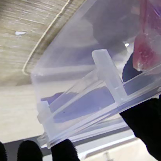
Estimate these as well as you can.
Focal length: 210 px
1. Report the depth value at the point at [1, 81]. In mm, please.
Roughly 188 millimetres
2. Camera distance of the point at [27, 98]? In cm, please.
Roughly 25.5 centimetres
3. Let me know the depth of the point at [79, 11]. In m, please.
Roughly 0.138 metres
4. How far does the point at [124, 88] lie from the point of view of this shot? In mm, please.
Roughly 85 millimetres
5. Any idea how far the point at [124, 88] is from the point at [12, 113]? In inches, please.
Roughly 9.4 inches
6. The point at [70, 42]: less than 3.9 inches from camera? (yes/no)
No
